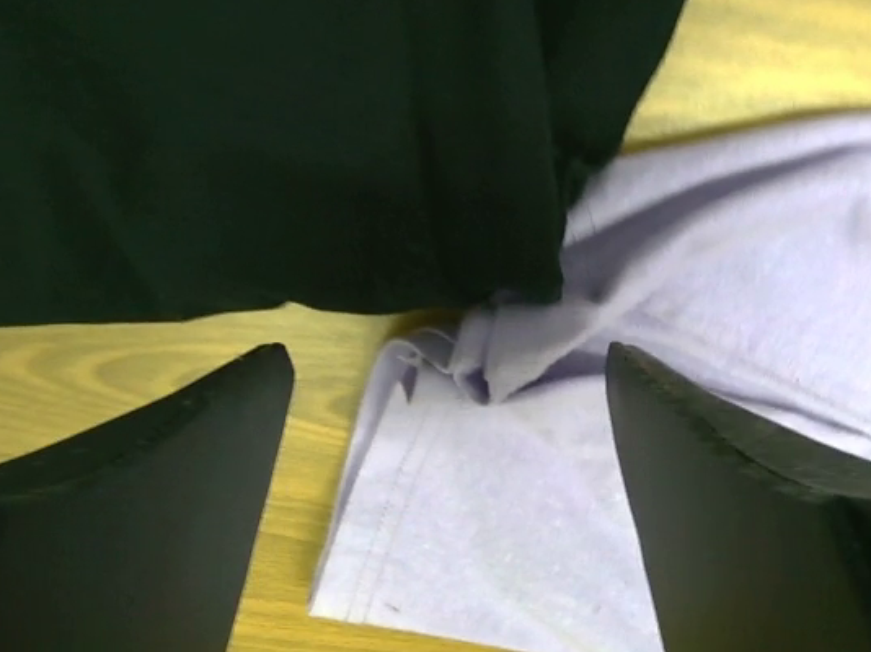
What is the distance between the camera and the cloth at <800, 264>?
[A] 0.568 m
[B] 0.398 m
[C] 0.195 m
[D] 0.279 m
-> C
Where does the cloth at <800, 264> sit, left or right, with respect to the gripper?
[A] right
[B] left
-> A
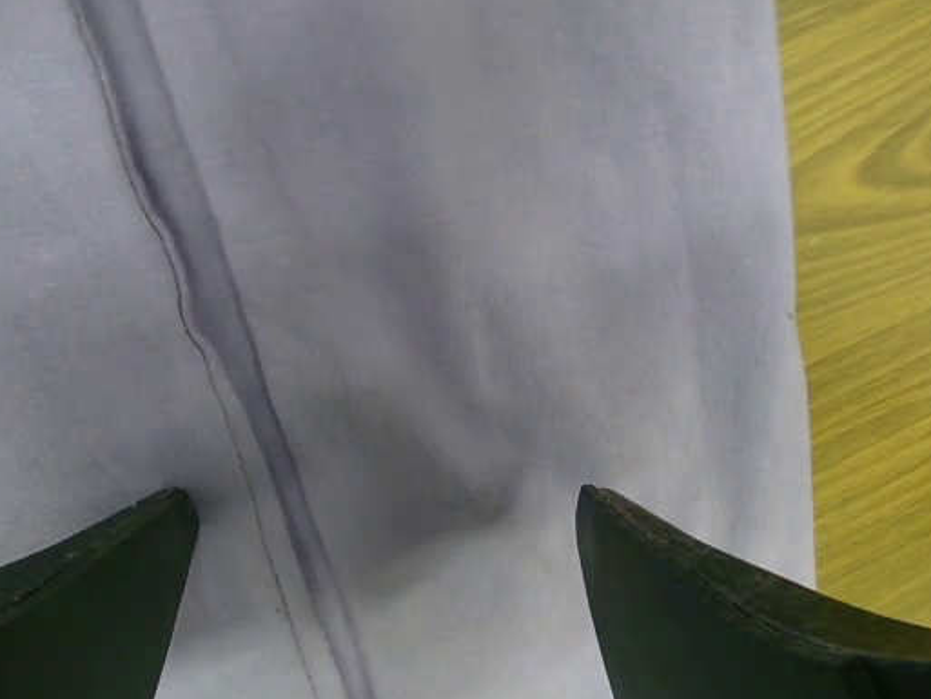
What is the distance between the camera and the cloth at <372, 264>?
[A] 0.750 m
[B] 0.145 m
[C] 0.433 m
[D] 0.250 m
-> B
